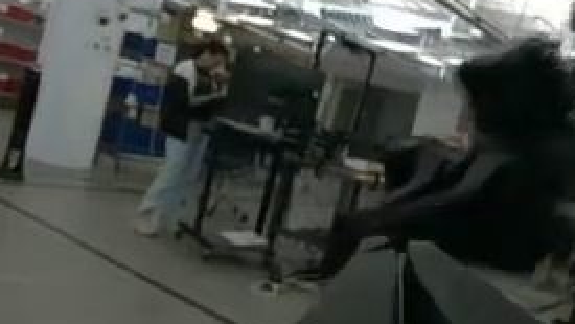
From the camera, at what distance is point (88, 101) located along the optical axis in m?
5.626

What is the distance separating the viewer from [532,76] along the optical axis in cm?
33.9

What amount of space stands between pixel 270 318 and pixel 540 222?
355.6 cm

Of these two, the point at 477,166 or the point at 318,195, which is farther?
the point at 318,195

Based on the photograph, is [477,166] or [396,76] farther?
[396,76]

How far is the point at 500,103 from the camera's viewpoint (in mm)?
352

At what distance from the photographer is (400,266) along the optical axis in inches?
3.76

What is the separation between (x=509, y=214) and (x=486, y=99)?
0.072 meters

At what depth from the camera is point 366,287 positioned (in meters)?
0.085

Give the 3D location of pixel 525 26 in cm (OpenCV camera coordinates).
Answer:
(187.3, -106.5, 515.1)

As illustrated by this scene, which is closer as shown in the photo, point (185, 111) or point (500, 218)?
point (500, 218)

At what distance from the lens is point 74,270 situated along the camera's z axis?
151.67 inches

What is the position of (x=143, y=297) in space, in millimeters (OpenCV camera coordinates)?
(-757, 722, 3683)

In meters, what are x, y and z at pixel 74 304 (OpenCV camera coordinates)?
(-1.027, 0.690, 3.386)

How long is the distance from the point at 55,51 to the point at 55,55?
3.2 cm

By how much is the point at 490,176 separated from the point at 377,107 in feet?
16.992

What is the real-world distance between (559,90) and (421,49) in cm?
515.8

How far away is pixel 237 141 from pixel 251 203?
621mm

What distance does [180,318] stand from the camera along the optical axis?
3.505 meters

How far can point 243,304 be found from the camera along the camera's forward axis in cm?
389.8

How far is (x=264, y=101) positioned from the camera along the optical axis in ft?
15.575
